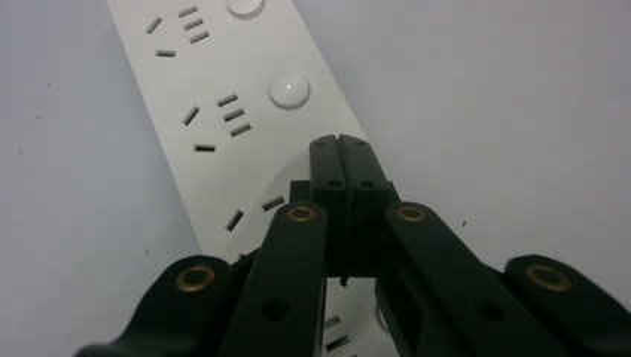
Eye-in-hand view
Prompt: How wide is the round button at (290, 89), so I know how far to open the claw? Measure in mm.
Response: 14 millimetres

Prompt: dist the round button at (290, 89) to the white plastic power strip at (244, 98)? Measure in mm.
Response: 18 millimetres

